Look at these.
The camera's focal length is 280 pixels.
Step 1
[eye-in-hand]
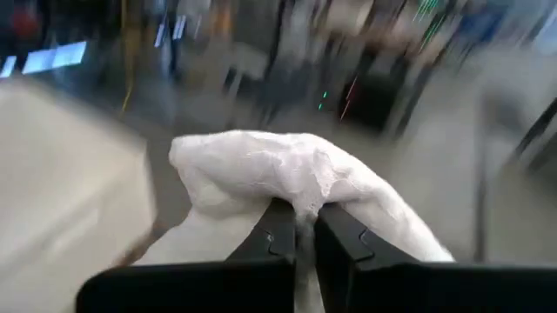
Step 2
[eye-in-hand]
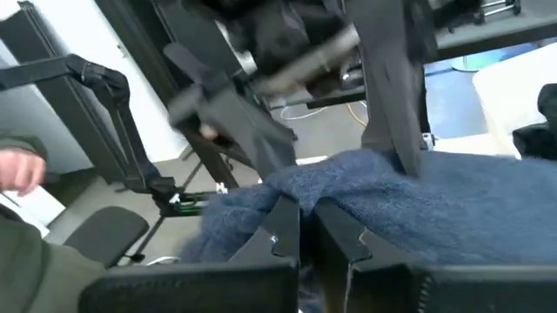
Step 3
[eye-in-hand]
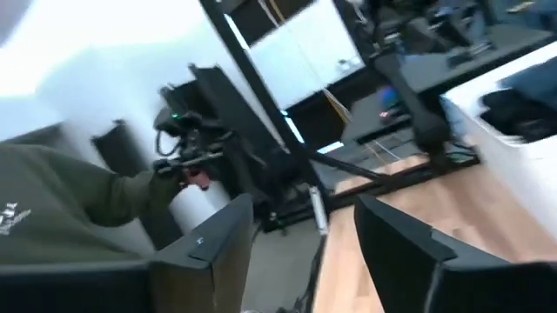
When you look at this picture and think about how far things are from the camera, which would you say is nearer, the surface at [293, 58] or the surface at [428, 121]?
The nearer one is the surface at [428, 121].
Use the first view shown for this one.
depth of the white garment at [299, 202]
I'd say 3.7 in.
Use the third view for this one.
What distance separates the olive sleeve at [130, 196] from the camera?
Approximately 30.2 in.
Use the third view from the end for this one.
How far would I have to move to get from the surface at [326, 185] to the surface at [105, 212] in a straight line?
I get 18.7 in.
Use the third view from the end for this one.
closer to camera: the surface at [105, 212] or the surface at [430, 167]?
The surface at [105, 212] is closer to the camera.
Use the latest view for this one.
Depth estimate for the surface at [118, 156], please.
The camera is 117.6 in from the surface at [118, 156].
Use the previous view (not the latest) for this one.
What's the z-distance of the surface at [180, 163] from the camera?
The depth is 117.3 in.
